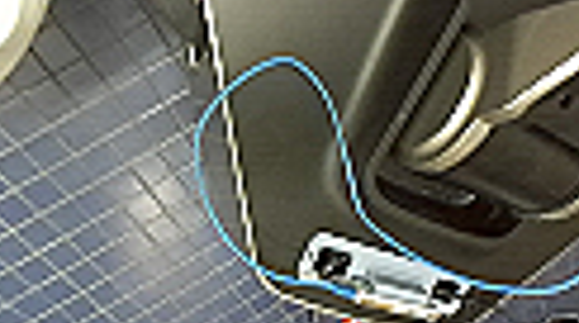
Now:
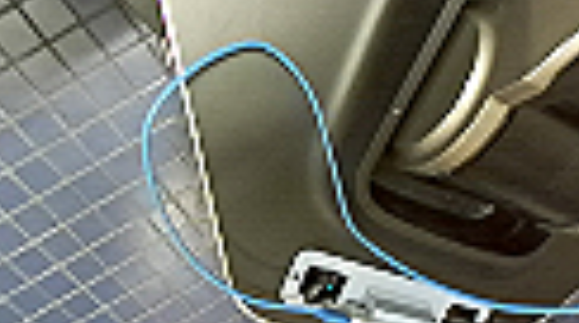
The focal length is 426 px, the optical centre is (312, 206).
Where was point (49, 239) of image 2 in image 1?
[53, 249]
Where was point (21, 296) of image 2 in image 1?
[25, 302]
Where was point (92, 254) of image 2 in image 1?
[91, 263]
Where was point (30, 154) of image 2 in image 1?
[36, 174]
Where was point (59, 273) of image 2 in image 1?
[60, 280]
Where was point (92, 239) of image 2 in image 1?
[92, 249]
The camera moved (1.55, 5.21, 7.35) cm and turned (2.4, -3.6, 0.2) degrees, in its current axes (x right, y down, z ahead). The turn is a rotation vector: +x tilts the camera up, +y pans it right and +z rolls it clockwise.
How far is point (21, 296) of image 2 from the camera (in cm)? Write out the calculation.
In image 1: (25, 302)
Lens distortion: small
With the camera's turn undone = (25, 302) rotated by (-2.4, 3.6, -0.2) degrees = (60, 318)
Parallax in x = 60 − 21 = 39 px
Pixels from centre = 60 − 312 = -252 px
Depth = (focal length × move right − pixels from centre × move ahead) / parallax = (426 × 1.55 − (-252) × 7.35) / 39 = (660.3 − (-1852.2)) / 39 = 2512.5 / 39 = 64.4 cm
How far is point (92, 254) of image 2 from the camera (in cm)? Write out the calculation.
In image 1: (91, 263)
Lens distortion: small
With the camera's turn undone = (91, 263) rotated by (-2.4, 3.6, -0.2) degrees = (123, 280)
Parallax in x = 123 − 92 = 31 px
Pixels from centre = 123 − 312 = -189 px
Depth = (focal length × move right − pixels from centre × move ahead) / parallax = (426 × 1.55 − (-189) × 7.35) / 31 = (660.3 − (-1389.15)) / 31 = 2049.45 / 31 = 66.1 cm
